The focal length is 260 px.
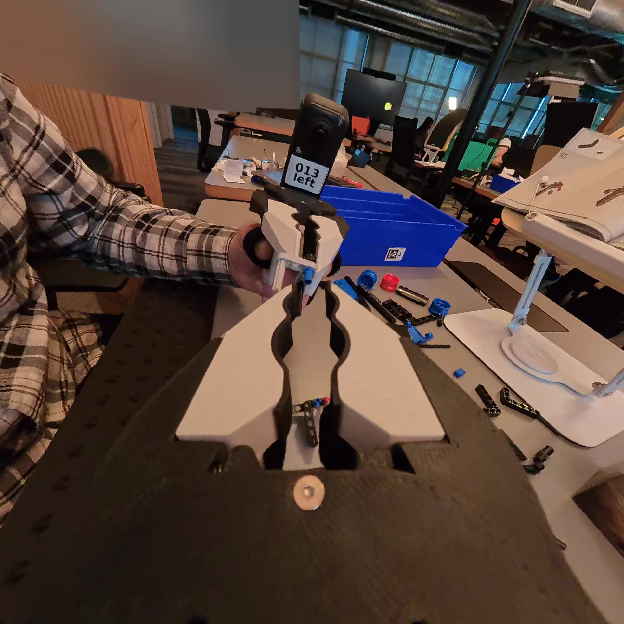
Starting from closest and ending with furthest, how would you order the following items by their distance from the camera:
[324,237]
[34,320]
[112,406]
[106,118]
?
[324,237], [112,406], [34,320], [106,118]

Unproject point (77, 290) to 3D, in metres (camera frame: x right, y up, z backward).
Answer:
(-0.439, 0.041, -0.490)

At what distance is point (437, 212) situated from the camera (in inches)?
23.78

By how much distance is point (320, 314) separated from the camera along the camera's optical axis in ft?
1.30

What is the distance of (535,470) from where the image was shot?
250mm

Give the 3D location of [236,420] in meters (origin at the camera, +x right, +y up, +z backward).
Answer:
(-0.019, -0.027, -0.066)

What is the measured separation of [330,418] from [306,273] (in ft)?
0.53

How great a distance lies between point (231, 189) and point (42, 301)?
0.56 metres

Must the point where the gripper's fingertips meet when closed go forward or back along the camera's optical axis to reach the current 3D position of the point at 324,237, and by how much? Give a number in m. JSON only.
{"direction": "forward", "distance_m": 0.035}

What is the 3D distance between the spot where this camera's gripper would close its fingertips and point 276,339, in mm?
64

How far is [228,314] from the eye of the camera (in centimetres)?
36.3

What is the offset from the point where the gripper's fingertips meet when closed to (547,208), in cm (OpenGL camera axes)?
(30.1, 11.8, -18.3)

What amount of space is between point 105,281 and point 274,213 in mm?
471

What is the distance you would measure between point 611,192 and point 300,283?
14.91 inches

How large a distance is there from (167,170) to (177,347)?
3975mm

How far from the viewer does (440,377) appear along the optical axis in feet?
0.26

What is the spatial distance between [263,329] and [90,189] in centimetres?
37.2

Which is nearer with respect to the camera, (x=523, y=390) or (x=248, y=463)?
(x=248, y=463)

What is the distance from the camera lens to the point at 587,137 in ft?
1.17

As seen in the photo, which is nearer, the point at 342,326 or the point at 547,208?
the point at 342,326

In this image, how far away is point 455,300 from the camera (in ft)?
1.63

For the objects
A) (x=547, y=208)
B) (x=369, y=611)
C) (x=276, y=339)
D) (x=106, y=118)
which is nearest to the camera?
(x=369, y=611)

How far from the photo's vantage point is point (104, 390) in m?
0.23

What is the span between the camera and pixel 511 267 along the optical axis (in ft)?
6.70

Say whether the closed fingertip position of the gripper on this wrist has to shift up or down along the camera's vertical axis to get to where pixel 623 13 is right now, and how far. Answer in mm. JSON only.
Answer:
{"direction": "up", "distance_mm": 4236}

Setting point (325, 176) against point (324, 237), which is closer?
point (324, 237)

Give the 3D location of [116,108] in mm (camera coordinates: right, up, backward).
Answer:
(-382, 398, -512)
